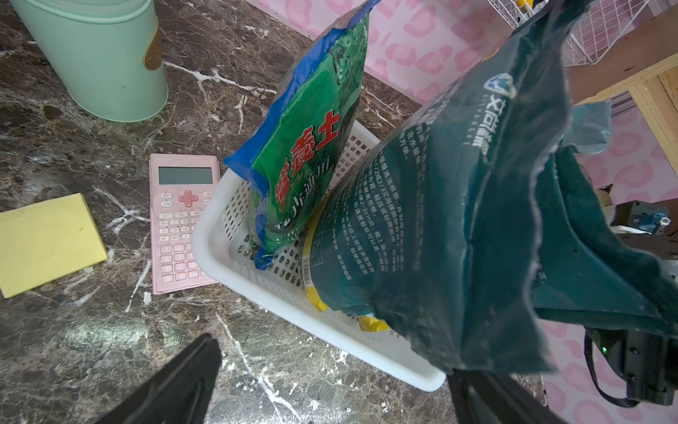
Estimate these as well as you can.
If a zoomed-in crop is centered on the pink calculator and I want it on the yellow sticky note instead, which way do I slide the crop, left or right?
left
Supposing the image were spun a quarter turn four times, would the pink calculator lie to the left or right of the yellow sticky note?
right
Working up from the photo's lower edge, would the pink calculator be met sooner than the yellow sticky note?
no
